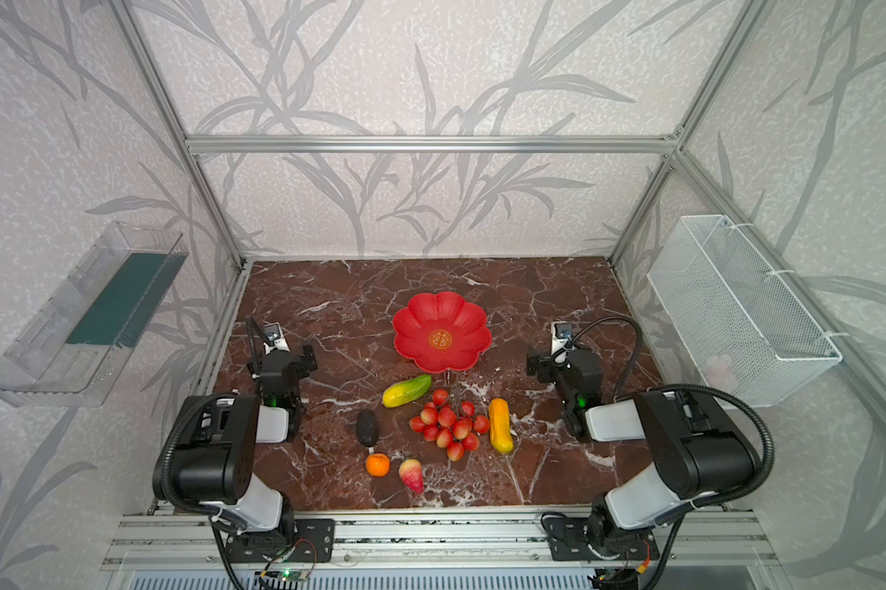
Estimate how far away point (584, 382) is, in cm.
73.2
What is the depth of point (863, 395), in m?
0.570
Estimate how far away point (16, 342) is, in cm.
57.0
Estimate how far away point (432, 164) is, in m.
1.033
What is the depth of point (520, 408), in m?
0.933
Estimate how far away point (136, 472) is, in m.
0.824
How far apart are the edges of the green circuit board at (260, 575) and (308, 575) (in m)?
0.085
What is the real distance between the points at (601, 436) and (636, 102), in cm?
75.1
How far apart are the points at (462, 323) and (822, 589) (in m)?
0.803
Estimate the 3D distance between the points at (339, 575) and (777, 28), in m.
1.291
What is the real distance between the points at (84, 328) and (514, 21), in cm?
97.9
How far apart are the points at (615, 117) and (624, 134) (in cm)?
5.9
